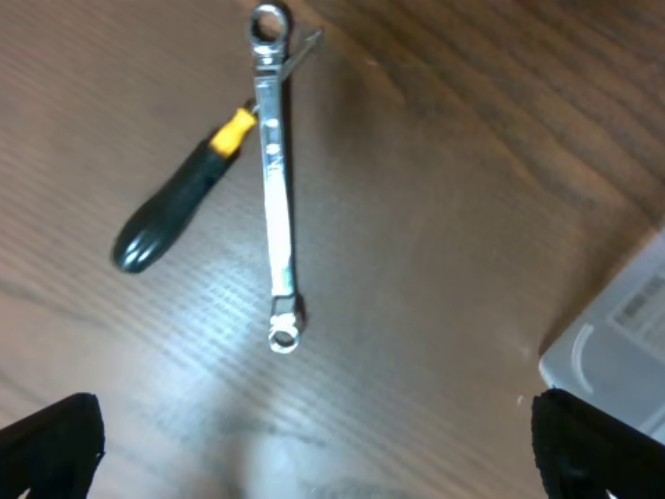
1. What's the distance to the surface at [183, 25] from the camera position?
approximately 0.212 m
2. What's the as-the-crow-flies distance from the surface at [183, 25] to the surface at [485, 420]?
approximately 0.263 m
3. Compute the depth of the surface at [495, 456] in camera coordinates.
approximately 0.263 m
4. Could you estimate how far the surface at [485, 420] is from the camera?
approximately 0.257 m
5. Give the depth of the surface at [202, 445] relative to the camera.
approximately 0.267 m
